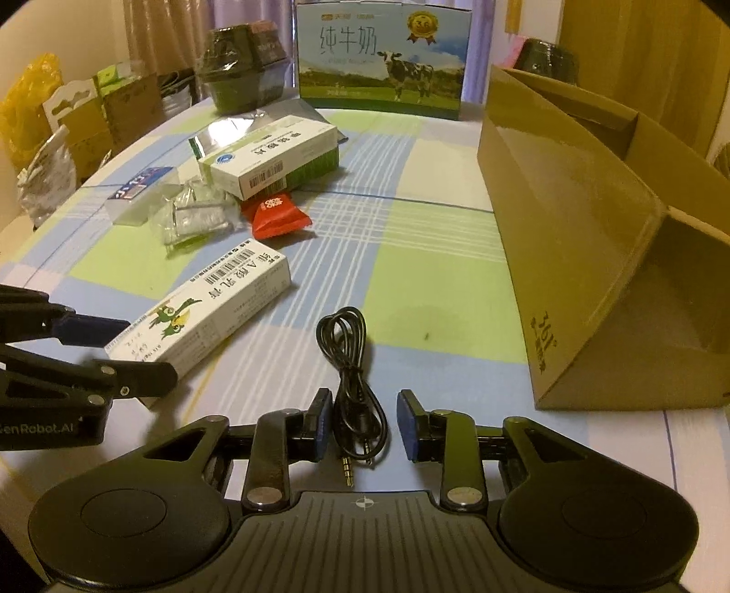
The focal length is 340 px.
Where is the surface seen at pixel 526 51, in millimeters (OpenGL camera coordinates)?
(242, 393, -351)

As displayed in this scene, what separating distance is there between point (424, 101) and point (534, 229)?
0.403 meters

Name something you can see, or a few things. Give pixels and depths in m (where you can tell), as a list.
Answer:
- tall brown cardboard box (593, 237): 0.121 m
- coiled black audio cable (349, 361)
- printed milk carton (383, 59): 0.426 m

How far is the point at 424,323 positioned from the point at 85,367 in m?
0.187

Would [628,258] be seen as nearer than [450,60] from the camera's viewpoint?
Yes

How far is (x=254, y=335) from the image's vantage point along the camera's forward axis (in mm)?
203

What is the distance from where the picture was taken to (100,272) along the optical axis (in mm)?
245

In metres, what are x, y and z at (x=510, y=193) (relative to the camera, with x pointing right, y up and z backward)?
(0.118, 0.099, -0.245)

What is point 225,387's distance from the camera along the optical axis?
0.178 m

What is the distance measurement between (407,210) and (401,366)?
16.5 centimetres

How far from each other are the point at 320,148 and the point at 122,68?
1384mm

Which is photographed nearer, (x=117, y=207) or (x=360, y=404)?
(x=360, y=404)

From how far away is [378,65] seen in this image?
43.6 centimetres

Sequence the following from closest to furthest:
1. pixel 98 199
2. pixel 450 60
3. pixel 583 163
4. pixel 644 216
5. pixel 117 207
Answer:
pixel 644 216 < pixel 583 163 < pixel 117 207 < pixel 98 199 < pixel 450 60

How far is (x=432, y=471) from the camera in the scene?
0.150m

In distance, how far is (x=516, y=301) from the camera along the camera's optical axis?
224 millimetres

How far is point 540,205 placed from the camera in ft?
0.594

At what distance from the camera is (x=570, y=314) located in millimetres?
141
